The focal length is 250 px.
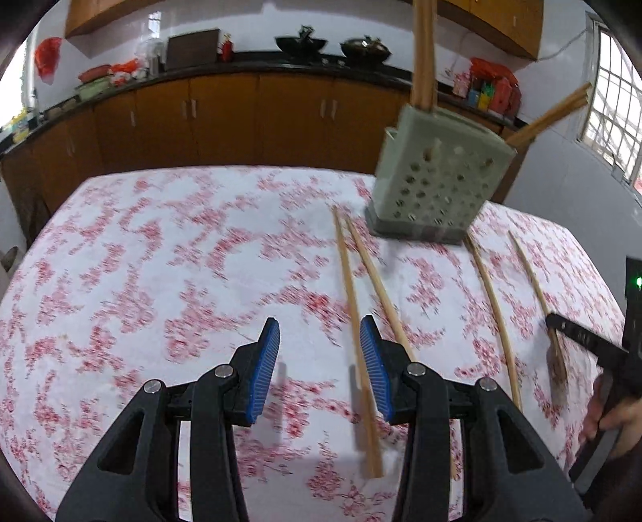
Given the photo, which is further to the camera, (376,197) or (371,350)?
(376,197)

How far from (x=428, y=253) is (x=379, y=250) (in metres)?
0.059

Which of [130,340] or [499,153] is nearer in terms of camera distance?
[130,340]

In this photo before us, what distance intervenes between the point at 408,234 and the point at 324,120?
1.151m

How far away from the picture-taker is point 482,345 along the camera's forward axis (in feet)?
0.584

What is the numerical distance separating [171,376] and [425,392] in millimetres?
152

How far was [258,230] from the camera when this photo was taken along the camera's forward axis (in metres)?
0.240

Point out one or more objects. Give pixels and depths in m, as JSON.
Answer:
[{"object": "red-and-white floral cloth", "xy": [161, 257], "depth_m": 0.198}, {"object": "pale green perforated utensil holder", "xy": [437, 185], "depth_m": 0.213}]

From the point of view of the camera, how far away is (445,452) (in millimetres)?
42

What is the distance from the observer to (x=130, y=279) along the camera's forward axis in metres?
0.175

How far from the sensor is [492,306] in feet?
0.692

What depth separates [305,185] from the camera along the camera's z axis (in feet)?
1.019

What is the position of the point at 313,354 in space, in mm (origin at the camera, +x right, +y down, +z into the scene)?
(-5, 64, 162)

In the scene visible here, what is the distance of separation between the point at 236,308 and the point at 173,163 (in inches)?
57.99

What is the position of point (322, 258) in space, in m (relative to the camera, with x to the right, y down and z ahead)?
(0.002, -0.002, 0.226)

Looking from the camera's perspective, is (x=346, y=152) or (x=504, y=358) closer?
(x=504, y=358)

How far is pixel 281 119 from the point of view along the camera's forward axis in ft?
3.728

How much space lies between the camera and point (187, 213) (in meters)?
0.244
